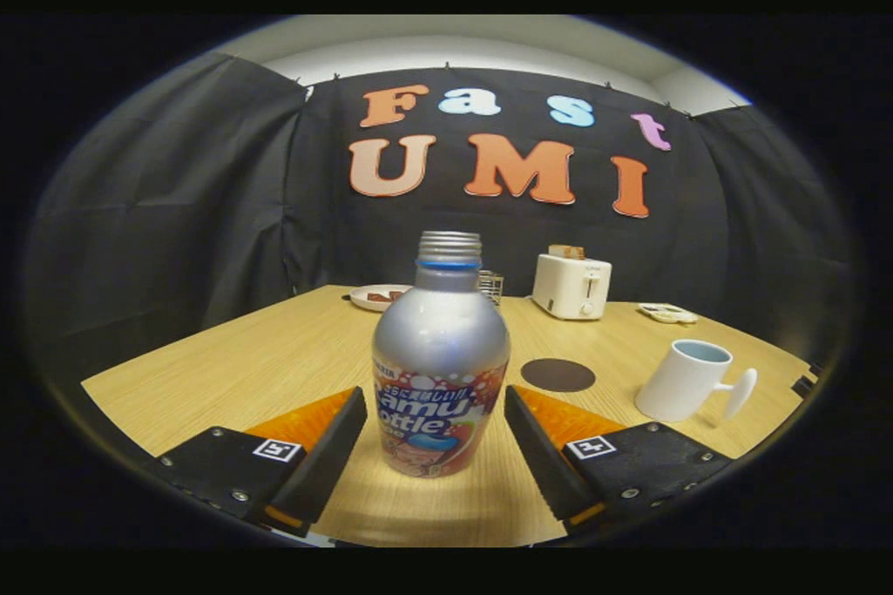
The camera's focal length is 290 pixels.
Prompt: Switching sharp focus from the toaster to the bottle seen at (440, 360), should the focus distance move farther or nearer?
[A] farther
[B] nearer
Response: [B] nearer

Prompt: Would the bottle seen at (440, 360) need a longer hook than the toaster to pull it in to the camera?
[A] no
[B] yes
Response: [A] no

